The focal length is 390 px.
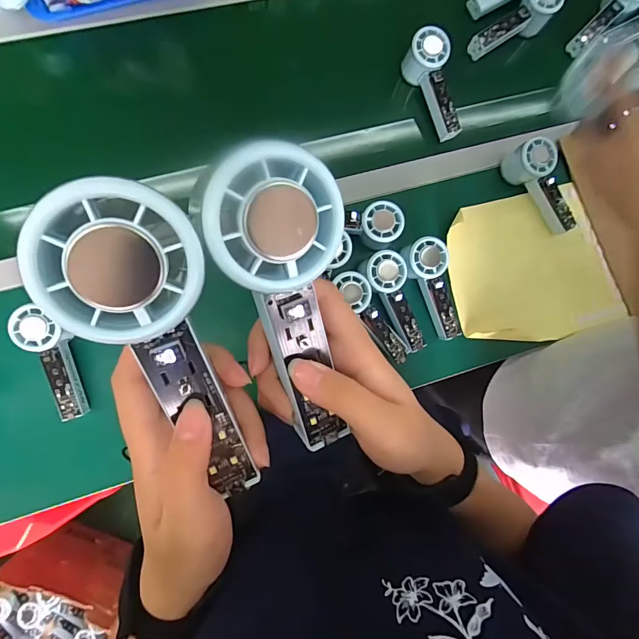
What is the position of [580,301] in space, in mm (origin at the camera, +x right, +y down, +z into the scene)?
(450, -31, 679)

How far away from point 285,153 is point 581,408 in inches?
18.39

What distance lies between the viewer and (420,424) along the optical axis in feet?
0.71

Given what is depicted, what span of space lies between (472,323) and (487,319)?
24 millimetres

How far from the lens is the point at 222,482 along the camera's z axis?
0.20 m

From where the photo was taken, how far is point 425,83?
59.4cm

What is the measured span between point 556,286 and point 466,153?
26.6 cm

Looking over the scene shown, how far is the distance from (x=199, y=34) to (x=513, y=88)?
21.92 inches

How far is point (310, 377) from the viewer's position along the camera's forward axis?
0.19 m

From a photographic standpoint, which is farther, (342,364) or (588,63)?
(588,63)

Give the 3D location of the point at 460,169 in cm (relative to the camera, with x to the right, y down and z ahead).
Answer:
(24.3, -25.9, 67.9)

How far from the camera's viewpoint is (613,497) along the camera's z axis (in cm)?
29.9

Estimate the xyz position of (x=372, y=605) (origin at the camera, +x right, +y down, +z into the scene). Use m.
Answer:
(0.030, 0.161, 0.221)

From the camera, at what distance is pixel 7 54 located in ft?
1.92

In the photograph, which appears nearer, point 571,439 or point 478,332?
point 571,439

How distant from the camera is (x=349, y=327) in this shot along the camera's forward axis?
0.21m

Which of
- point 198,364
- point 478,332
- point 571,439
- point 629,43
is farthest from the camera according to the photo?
point 629,43

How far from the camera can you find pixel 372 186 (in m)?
0.77

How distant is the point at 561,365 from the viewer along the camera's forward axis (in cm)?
54.6

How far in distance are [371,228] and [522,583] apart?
0.42 m

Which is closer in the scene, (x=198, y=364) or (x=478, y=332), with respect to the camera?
(x=198, y=364)

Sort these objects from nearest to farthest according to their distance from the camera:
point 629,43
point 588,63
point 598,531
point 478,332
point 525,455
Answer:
1. point 598,531
2. point 588,63
3. point 525,455
4. point 478,332
5. point 629,43

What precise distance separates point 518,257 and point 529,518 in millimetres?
404
